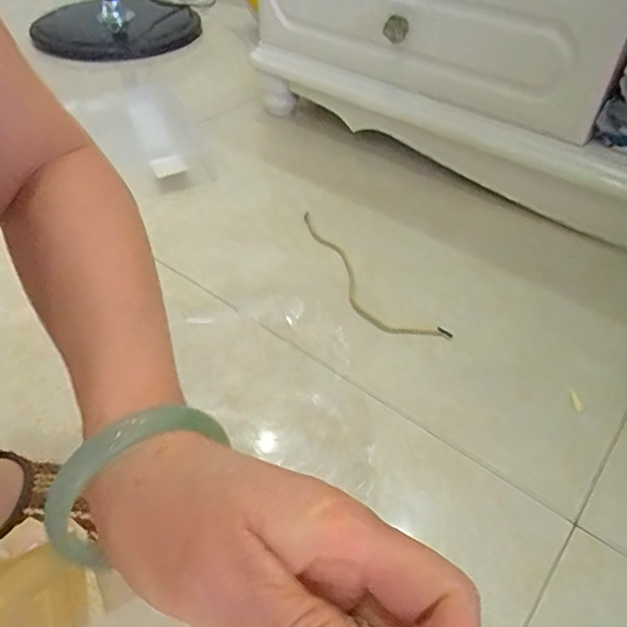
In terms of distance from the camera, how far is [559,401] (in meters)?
0.537

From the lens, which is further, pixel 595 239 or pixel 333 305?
pixel 595 239

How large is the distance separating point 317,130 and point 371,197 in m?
0.200

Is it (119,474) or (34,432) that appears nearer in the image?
(119,474)

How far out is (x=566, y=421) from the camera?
0.519m

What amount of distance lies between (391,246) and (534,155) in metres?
0.227

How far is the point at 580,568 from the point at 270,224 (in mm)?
543

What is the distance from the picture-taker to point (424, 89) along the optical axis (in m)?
0.781

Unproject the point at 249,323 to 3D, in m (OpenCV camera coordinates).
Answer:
(-0.074, 0.012, 0.621)

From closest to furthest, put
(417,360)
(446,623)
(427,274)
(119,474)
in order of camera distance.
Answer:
(446,623) < (119,474) < (417,360) < (427,274)

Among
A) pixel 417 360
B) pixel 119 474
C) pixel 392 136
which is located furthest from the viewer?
pixel 392 136

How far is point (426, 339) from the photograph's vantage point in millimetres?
598

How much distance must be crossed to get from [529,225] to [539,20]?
268 mm

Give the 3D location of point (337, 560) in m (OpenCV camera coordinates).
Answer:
(0.007, 0.069, 0.146)

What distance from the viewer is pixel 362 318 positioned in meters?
0.621

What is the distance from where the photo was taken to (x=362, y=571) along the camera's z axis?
14.5cm

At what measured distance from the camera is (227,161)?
86.8 cm

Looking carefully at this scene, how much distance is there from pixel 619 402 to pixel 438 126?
46.9 cm

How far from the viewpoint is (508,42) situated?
64.7 centimetres

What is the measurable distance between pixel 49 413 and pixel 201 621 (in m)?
0.436

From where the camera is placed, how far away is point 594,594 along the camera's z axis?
400 mm

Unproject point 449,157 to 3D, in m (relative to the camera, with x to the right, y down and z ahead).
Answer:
(0.206, -0.237, 0.810)

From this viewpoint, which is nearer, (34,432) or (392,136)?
(34,432)
